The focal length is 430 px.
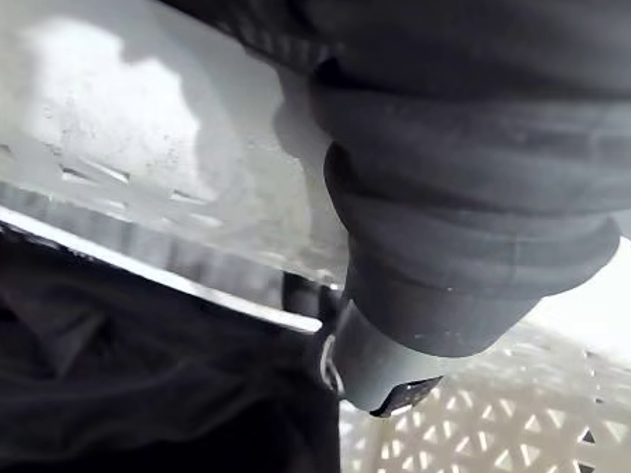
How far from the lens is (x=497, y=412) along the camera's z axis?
0.19 meters

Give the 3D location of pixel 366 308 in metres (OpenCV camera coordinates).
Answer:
(0.008, 0.012, 0.069)

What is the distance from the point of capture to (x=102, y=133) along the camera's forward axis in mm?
70

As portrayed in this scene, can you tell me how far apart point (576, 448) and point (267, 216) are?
155 millimetres

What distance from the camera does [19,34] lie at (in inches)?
2.52

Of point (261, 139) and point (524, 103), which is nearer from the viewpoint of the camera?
point (524, 103)

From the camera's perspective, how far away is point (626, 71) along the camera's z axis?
4.6cm

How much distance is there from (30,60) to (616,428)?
19.2cm

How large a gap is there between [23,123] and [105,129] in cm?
1.3

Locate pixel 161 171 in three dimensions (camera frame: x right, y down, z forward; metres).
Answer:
(-0.026, -0.011, 0.071)

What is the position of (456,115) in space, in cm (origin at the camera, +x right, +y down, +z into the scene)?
(1.6, -1.4, 5.1)

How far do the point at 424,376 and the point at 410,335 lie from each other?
1.5cm

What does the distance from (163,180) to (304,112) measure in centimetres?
2.7

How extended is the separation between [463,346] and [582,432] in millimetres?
129

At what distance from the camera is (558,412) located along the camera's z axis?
0.565 ft

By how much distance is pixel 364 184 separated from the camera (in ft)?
0.20

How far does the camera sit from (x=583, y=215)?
0.06 meters

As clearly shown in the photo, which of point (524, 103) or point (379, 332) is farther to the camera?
point (379, 332)

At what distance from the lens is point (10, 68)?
0.07 metres

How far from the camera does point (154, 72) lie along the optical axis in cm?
6.6
